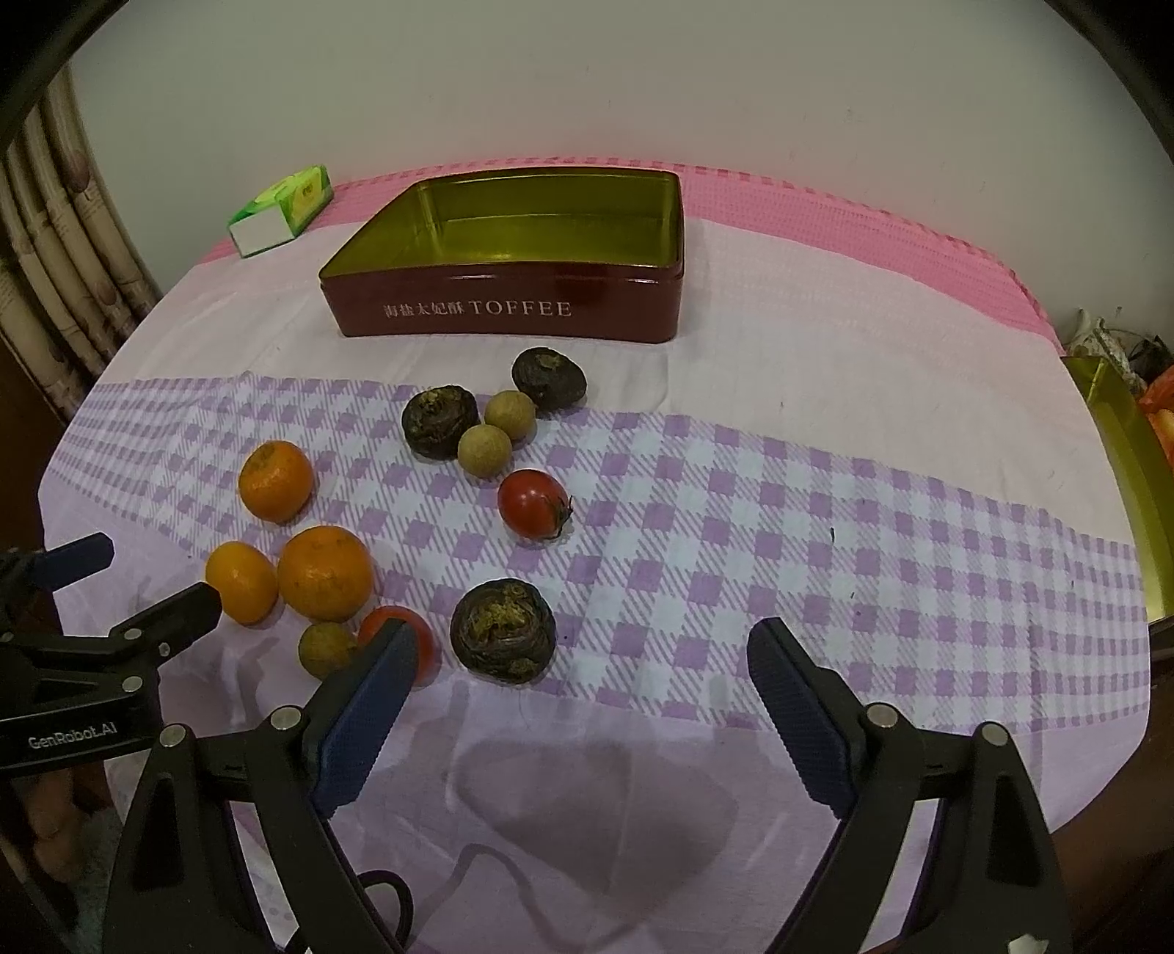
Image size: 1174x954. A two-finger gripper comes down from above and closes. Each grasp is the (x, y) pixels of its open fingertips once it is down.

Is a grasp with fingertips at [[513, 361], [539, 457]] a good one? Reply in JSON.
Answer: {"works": true}

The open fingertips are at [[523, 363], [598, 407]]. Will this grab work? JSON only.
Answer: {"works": true}

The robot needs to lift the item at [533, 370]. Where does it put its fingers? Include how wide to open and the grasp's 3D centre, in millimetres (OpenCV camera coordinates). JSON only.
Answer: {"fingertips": [[496, 384], [550, 437]], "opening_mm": 49, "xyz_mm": [-31, -45, 222]}

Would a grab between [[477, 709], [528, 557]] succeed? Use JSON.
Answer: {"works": true}

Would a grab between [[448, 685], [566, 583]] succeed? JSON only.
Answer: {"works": true}

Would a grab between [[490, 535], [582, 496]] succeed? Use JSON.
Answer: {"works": true}

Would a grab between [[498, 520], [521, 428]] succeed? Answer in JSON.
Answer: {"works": false, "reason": "finger_hits_object"}

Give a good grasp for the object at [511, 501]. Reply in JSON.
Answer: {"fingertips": [[481, 531], [592, 500]]}

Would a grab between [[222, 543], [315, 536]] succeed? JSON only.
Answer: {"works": false, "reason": "slips"}

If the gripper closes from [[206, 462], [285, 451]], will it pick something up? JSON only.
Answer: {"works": false, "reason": "finger_hits_object"}

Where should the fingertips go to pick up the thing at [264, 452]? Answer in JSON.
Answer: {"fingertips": [[249, 537], [324, 448]]}

